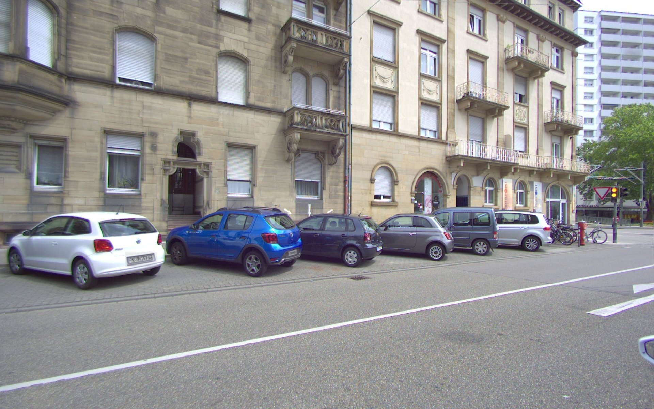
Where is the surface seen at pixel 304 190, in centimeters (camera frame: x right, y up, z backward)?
(-123, 79, -1651)

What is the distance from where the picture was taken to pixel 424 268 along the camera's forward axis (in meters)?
9.71

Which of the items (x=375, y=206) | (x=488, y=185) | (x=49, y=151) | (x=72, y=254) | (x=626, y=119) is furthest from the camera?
(x=626, y=119)

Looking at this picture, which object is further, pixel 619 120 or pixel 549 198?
pixel 619 120

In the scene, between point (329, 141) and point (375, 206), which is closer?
point (329, 141)

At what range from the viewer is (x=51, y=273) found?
25.0ft

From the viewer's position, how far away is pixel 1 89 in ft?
31.5

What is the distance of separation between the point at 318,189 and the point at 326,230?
630cm

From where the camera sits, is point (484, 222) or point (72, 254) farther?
point (484, 222)

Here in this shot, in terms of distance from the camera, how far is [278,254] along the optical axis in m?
8.27

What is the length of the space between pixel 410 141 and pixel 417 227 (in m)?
8.73

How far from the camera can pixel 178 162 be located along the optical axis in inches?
513

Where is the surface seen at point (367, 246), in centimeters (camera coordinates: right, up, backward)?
(111, -109, -972)

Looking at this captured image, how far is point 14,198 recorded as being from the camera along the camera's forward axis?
1050 cm

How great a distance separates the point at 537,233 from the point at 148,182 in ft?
51.6

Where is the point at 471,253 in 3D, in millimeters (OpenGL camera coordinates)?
(5351, -1671, -12603)

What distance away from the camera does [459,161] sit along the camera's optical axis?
20.0 metres

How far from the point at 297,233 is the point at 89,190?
25.5 feet

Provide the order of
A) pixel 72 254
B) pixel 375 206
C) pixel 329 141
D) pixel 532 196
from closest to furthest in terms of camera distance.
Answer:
1. pixel 72 254
2. pixel 329 141
3. pixel 375 206
4. pixel 532 196

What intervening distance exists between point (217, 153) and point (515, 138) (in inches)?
850

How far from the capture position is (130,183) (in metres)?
12.6

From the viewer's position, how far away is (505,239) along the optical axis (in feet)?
47.9

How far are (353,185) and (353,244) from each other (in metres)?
7.50
